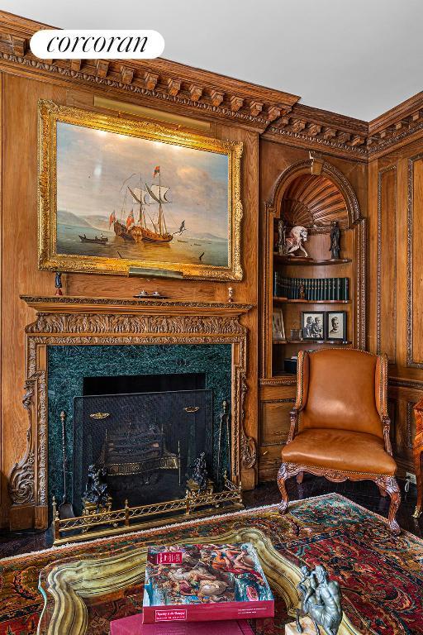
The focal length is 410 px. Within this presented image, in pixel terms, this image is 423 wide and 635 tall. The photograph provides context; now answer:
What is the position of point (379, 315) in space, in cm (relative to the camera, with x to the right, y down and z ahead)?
(161, -2, 389)

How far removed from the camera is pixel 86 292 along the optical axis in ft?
9.36

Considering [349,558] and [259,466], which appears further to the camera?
[259,466]

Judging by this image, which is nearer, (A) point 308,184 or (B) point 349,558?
(B) point 349,558

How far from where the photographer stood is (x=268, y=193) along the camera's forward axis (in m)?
3.54

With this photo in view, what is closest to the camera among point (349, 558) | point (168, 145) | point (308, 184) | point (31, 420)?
point (349, 558)

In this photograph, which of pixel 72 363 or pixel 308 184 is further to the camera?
pixel 308 184

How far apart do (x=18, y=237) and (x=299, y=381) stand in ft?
7.45

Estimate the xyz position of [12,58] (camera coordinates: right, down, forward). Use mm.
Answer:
(-1283, -1672, 2629)

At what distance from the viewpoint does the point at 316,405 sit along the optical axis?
3209mm

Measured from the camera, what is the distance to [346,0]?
236 centimetres

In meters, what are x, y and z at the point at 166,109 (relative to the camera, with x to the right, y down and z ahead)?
(-0.34, -1.59, 3.12)

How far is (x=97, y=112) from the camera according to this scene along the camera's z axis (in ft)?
9.46

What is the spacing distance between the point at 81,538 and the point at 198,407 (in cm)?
116

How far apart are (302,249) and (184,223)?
1.39 meters

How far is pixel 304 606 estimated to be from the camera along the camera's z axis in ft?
3.71

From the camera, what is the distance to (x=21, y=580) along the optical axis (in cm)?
205

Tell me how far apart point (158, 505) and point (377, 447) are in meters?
1.52

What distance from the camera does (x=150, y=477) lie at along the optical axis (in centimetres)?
302

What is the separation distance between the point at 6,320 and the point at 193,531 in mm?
1793

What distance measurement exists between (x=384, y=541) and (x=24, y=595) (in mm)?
1983

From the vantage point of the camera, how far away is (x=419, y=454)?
9.23 ft

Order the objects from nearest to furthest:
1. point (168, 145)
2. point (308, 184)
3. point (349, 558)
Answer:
point (349, 558)
point (168, 145)
point (308, 184)
